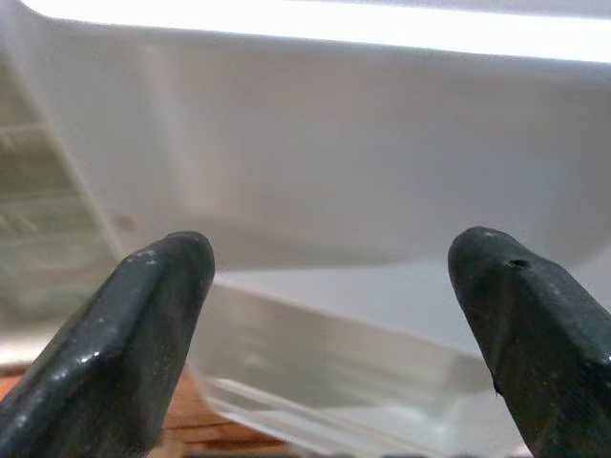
Query: Which is more close to camera, pixel (315, 444) or pixel (192, 294)?
Result: Pixel (192, 294).
Query: Calculate the distance from pixel (154, 292) to pixel (236, 379). Measure in mm.
Result: Approx. 498 mm.
Query: Determine the additional camera distance of pixel (236, 379) over pixel (480, 236). Measure in mm.
Result: Approx. 429 mm.
